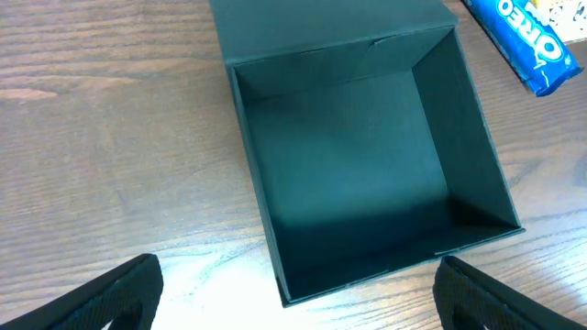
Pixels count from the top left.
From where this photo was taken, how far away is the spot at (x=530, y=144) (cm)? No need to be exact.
Approximately 34 cm
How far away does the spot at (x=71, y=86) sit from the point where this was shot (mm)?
Approximately 283 mm
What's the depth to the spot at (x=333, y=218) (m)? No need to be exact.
Approximately 0.30 m
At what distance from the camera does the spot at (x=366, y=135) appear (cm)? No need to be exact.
Approximately 31 cm
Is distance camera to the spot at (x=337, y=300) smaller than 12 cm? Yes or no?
No
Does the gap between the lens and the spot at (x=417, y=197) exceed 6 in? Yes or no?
Yes
